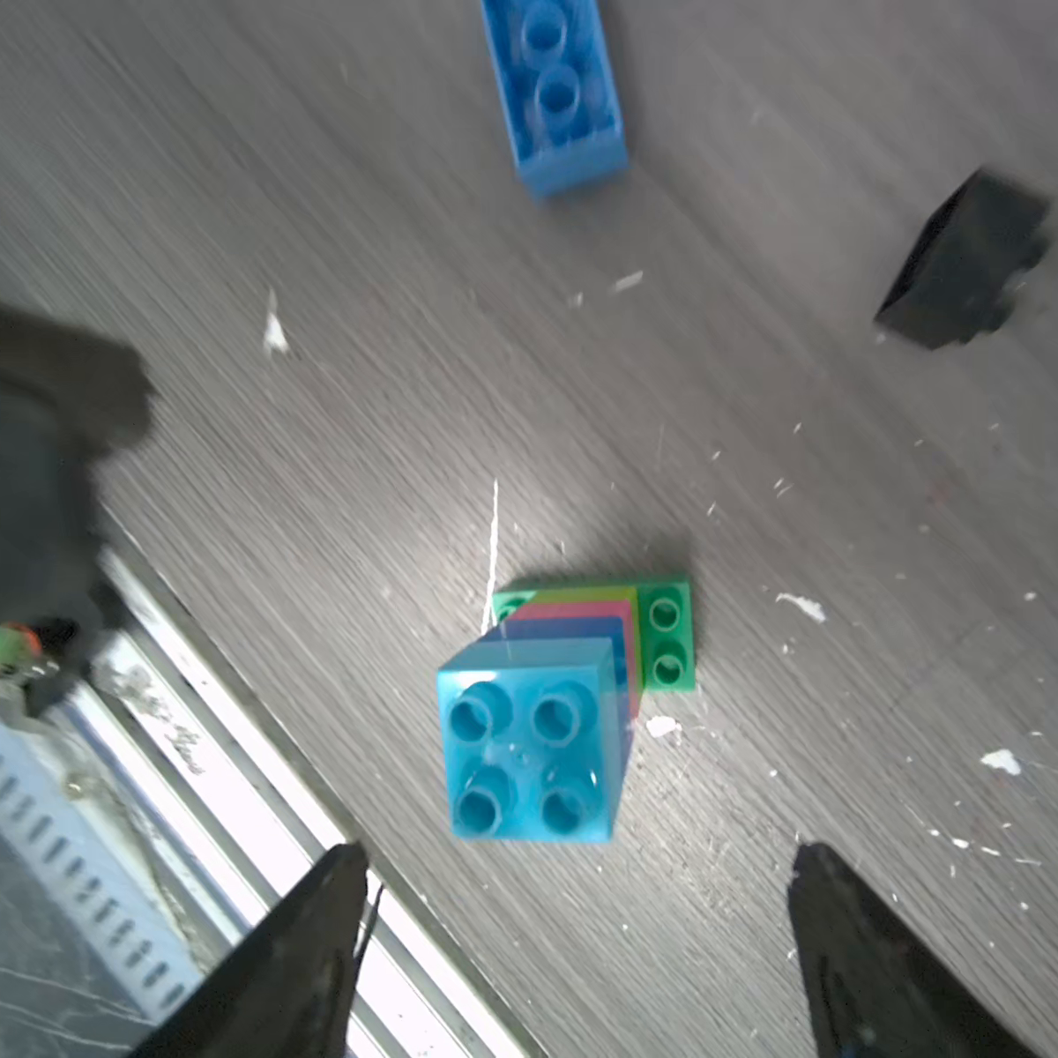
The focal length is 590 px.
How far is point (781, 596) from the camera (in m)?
0.189
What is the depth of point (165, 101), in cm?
20.9
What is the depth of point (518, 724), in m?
0.109
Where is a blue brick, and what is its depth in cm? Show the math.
Location: (542, 34)
Edge pixels: (502, 100), (612, 77)
Span in pixels = √((612 - 502)² + (100 - 77)²) = 112 px
True span ≈ 3.1 cm
Distance = focal length · true span / span in pixels = 590 · 3.1 / 112 = 16.3 cm
